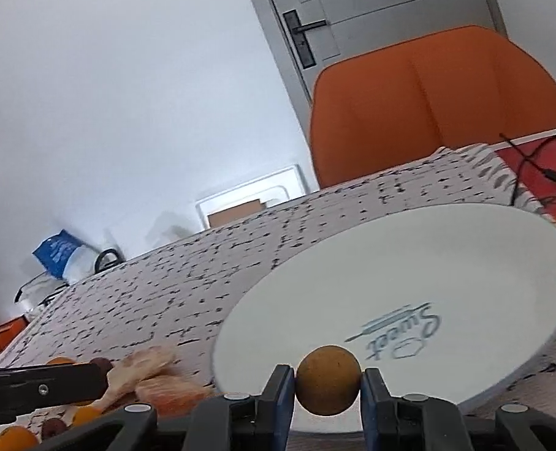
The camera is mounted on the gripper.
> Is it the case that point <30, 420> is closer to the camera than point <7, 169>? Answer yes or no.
yes
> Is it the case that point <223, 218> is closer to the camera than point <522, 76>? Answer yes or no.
no
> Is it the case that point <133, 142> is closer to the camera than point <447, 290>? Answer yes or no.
no
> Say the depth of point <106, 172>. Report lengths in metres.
1.96
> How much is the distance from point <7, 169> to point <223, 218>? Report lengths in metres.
1.19
